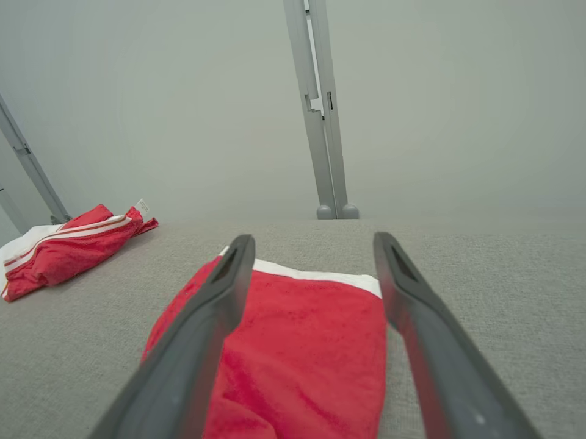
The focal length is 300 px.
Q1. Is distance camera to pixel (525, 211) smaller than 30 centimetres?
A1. No.

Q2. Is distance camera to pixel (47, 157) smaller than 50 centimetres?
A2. No.

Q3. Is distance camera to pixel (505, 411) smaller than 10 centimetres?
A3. Yes.

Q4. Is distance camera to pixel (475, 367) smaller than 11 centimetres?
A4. Yes.

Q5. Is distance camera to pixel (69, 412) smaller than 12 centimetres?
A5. No.

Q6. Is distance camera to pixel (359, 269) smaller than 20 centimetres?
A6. No.

